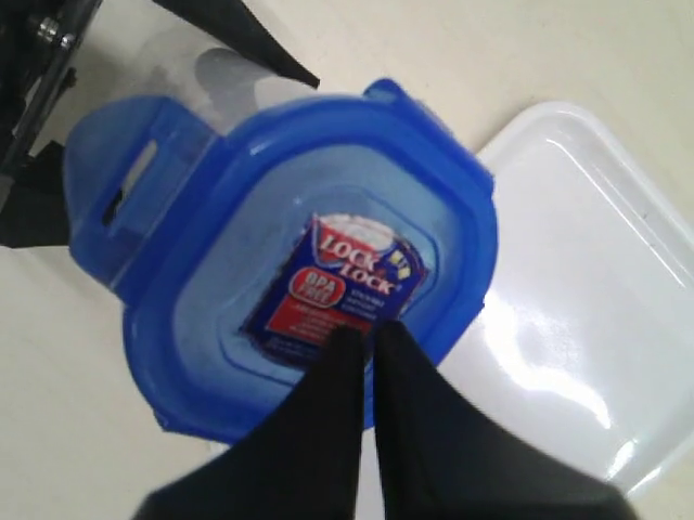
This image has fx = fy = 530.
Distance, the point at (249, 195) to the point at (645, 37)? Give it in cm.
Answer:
Around 26.9 cm.
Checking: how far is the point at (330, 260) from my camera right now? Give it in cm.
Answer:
Around 11.1 cm.
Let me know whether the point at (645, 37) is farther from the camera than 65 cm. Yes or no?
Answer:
No.
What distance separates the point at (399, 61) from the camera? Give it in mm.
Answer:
Around 270 mm.
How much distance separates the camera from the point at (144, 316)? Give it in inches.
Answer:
Around 4.1 in.
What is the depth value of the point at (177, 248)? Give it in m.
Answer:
Around 0.102 m.
